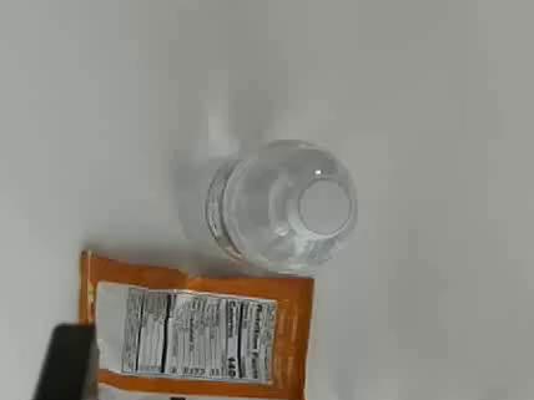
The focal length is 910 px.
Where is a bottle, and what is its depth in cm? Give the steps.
Position in the image: (282, 195)
Edge pixels: (281, 141), (281, 272)
Apparent span = 272 - 141 = 131 px
True span ~ 6.2 cm
Depth = focal length * true span / apparent span = 910 * 6.2 / 131 = 43.1 cm
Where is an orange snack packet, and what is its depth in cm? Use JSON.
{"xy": [199, 334], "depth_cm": 55.5}
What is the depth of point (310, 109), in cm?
58.5
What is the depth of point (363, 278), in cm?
59.8
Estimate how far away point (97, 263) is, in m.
0.56
